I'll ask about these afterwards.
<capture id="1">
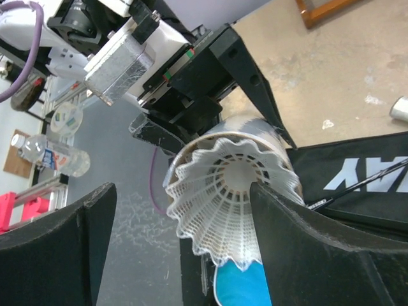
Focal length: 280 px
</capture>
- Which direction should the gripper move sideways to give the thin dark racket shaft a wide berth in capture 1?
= left
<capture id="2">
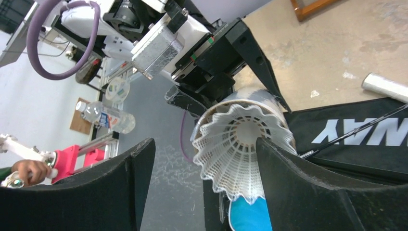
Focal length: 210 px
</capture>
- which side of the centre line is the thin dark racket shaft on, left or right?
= right
